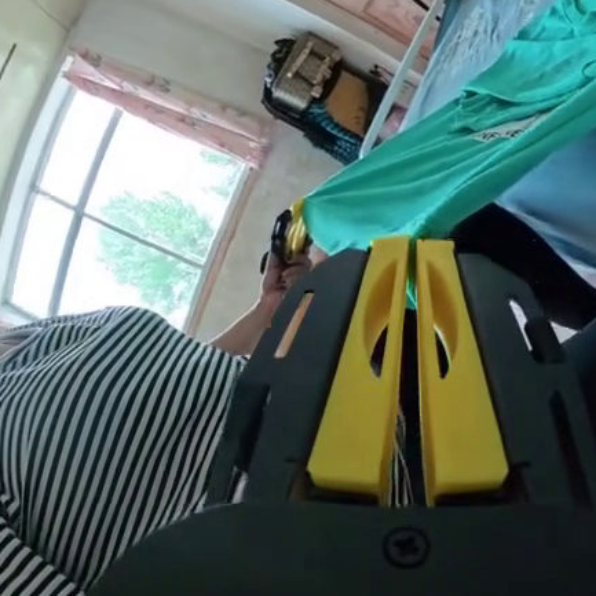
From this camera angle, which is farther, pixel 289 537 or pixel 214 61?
pixel 214 61

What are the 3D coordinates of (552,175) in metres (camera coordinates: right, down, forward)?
(0.485, -0.235, 0.605)

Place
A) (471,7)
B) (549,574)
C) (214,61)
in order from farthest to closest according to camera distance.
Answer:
1. (214,61)
2. (471,7)
3. (549,574)

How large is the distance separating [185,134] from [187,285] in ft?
6.120

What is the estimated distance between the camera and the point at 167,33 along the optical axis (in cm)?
387.6

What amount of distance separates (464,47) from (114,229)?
4666 millimetres

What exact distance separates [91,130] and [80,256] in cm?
160.5

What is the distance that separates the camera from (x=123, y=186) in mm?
4663

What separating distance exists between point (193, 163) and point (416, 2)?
3.345 m

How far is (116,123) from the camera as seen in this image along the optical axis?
173.94 inches

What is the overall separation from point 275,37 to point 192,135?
1.446 metres

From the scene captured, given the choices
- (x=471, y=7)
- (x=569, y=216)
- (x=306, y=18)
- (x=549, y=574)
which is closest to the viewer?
(x=549, y=574)

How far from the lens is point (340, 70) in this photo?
11.152ft

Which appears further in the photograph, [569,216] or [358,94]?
[358,94]

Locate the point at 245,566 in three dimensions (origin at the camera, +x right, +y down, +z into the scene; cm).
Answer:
(-1.0, 3.9, 5.1)

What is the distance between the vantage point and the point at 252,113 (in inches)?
165.37

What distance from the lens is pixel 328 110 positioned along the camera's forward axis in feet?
11.434

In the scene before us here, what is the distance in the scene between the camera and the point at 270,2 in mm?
2904

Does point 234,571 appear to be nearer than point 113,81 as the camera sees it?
Yes

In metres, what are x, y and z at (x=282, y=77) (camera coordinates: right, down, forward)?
(-0.233, -2.002, 3.246)

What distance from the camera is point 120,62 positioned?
3940 millimetres

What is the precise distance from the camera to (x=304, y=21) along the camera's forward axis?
118.19 inches

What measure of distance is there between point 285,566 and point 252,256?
468.0cm
